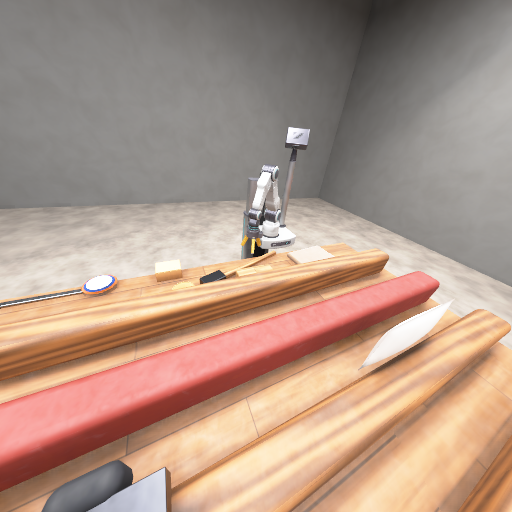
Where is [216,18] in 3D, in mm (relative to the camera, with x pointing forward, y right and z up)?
(3162, -680, 4087)

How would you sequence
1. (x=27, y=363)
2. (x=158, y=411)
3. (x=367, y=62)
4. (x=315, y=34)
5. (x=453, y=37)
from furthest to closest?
1. (x=367, y=62)
2. (x=315, y=34)
3. (x=453, y=37)
4. (x=27, y=363)
5. (x=158, y=411)

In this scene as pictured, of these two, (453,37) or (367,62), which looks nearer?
(453,37)

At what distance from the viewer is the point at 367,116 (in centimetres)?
437.0

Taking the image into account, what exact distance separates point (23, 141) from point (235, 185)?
148.17 inches

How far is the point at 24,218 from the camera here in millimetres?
3139

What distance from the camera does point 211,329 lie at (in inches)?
31.36

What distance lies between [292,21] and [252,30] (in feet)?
2.861

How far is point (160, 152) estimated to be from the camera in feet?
12.595

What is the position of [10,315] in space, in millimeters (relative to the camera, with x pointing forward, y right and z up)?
(761, -1017, -247)

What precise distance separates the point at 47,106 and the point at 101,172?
3.455ft

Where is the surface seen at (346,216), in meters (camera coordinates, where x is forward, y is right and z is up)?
(4.862, 2.394, 1.045)

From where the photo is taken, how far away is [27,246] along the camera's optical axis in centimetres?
251.2

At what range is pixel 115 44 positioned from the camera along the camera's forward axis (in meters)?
2.885

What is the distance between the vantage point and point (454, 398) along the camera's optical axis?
2.170 feet

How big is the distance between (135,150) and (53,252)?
2.401 m

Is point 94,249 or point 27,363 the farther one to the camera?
point 94,249

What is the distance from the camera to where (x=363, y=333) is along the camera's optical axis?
855mm

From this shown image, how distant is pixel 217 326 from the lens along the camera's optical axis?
81.2 centimetres

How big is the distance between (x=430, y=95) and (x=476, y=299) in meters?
3.601

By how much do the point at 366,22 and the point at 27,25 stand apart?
20.128 ft

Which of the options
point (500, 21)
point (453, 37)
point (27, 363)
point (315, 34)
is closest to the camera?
point (27, 363)
